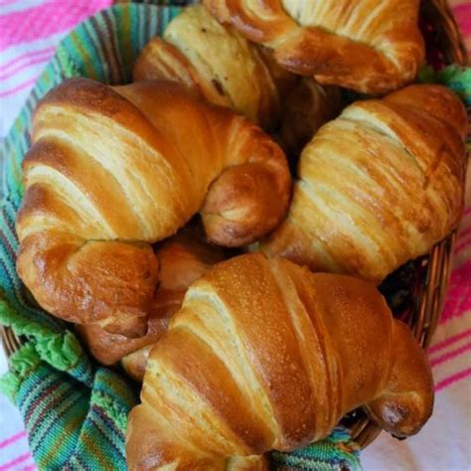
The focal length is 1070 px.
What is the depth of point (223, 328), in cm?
43.3
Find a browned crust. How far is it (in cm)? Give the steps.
Location: (272, 367)
Endpoints: (132, 411), (409, 334)
Apparent size = √((409 − 132)² + (411 − 334)²) = 288 px
Real size ≈ 11.7 cm
Distance from the camera = focal length × real size / apparent size = 1070 × 11.7 / 288 = 43.5 cm
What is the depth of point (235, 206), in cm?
47.9
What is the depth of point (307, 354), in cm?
42.8
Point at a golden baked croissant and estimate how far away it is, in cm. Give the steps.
Location: (134, 194)
Endpoints: (17, 261), (251, 124)
Apparent size = √((251 − 17)² + (261 − 124)²) = 271 px
Real size ≈ 11.8 cm
Distance from the camera = focal length × real size / apparent size = 1070 × 11.8 / 271 = 46.6 cm
